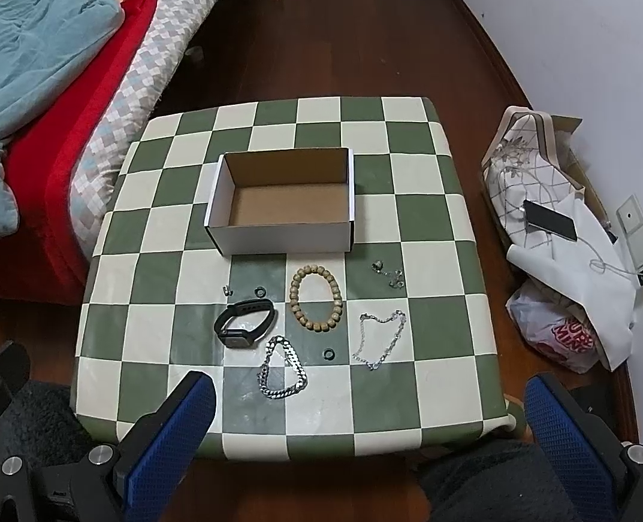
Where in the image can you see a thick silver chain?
(283, 367)

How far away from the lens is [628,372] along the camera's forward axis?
68.7 centimetres

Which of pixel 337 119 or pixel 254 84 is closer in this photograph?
pixel 337 119

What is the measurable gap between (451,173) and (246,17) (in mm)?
1797

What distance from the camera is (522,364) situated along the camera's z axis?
2.688ft

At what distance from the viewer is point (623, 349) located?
2.007 feet

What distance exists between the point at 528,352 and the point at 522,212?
36.6 cm

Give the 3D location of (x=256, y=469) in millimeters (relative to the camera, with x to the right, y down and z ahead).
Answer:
(-161, 473, 742)

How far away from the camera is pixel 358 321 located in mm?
442

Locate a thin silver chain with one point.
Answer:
(382, 337)

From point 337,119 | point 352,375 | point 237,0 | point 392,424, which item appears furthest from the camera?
point 237,0

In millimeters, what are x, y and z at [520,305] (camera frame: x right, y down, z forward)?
(489, 110, 816)

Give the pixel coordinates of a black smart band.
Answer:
(245, 321)

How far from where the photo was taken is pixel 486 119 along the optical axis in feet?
4.035

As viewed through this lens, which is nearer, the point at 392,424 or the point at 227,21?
the point at 392,424

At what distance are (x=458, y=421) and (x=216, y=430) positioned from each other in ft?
0.930

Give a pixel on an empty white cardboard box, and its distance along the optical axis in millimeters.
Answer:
(283, 200), 530 millimeters

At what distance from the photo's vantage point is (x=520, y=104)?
1.204 m

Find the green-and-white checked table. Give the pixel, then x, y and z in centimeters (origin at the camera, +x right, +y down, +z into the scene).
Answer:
(420, 401), at (11.1, 16.2, 39.2)

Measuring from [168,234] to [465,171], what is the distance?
3.099ft

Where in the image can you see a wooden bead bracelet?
(315, 297)

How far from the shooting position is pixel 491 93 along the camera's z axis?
1304 millimetres

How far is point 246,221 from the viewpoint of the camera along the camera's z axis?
1.697 feet
